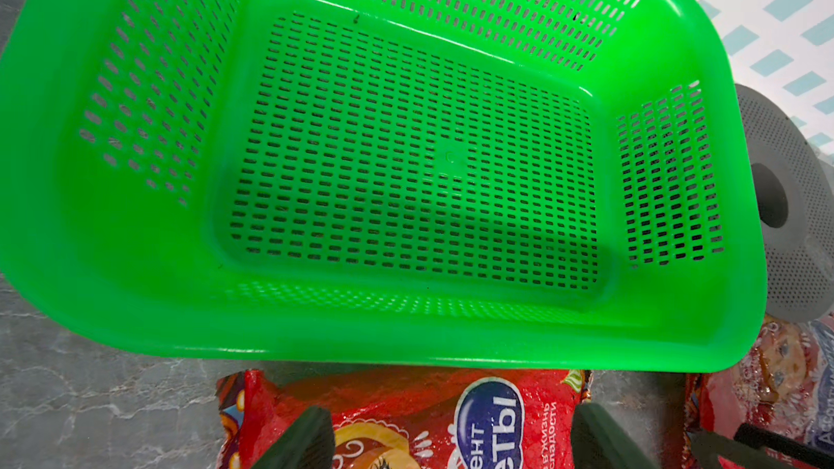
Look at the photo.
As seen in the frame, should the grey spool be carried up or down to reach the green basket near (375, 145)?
Up.
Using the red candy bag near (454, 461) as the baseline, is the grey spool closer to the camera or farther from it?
Farther.
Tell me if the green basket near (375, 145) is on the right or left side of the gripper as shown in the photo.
Left.
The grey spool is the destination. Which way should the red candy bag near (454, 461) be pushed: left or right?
Right.
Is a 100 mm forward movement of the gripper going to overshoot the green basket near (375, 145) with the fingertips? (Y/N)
N.
